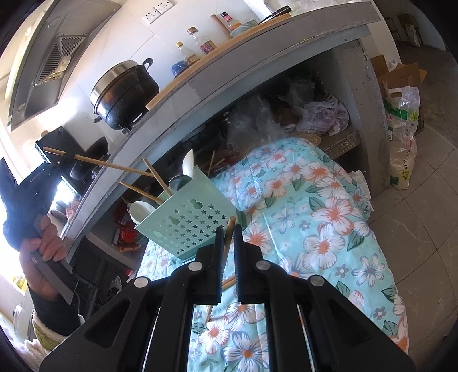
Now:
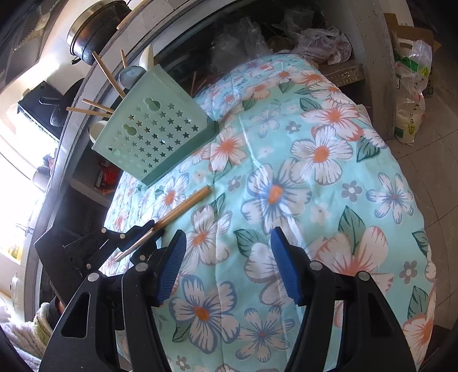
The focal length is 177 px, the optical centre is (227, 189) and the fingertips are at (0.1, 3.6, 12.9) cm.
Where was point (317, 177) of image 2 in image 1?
[320, 264]
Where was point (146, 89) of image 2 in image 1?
[191, 192]
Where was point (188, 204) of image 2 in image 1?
[229, 283]
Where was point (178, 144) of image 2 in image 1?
[214, 233]
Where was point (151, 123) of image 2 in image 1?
[193, 217]
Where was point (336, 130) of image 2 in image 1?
[334, 228]
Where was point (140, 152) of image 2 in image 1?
[181, 237]
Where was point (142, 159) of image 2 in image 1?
[181, 242]
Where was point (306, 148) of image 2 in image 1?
[314, 243]
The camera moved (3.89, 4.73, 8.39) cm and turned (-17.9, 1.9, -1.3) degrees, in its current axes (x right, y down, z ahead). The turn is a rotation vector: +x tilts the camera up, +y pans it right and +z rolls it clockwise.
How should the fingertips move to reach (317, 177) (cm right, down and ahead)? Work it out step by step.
In image 1: (320, 264)
Lens distortion: too large to triangulate
Depth by eye ≈ 13.6 cm
Right of the camera ≈ 7.7 cm
Down from the camera ≈ -1.0 cm
Offset = (right, down, depth) - fingertips = (7.7, -1.0, 13.6) - (0.1, 3.6, 12.9) = (7.6, -4.6, 0.7) cm
Would the fingertips close on that exact spot? no
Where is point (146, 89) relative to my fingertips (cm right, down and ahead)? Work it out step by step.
In image 1: (191, 192)
Lens distortion: too large to triangulate
Depth by eye ≈ 18.5 cm
Right of the camera ≈ -10.5 cm
Down from the camera ≈ -13.0 cm
Offset = (right, down, depth) - fingertips = (-10.5, -13.0, 18.5) - (0.1, 3.6, 12.9) = (-10.6, -16.6, 5.6) cm
Would the fingertips close on that exact spot? no
